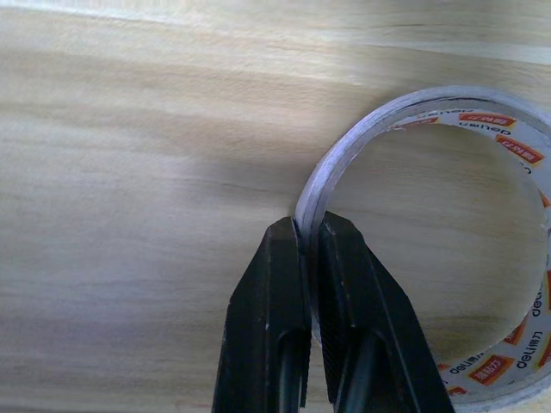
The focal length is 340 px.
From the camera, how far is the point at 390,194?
10.9 cm

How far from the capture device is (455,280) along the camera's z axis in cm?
11.0

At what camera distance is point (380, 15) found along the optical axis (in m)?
0.109

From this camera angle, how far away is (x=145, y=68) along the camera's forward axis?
10.7cm

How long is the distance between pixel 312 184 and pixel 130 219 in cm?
5.8

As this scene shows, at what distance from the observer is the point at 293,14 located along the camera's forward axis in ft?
0.354

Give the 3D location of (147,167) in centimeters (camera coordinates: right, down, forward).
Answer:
(-3.9, -1.2, 10.6)

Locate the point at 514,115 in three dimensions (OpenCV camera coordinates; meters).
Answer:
(0.069, -0.026, 0.096)

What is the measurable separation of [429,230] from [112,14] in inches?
4.82

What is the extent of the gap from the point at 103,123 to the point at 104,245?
0.126 ft

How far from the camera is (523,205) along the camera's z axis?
4.40 inches

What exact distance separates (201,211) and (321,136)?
0.045 meters

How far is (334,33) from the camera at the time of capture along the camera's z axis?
10.9 centimetres

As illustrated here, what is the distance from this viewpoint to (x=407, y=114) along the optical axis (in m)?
0.094

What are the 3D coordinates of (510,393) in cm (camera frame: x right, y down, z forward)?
(6.5, 5.1, 9.1)

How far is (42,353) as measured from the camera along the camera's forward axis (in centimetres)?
10.4

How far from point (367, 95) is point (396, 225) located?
0.142 ft

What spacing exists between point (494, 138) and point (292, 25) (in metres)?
0.073
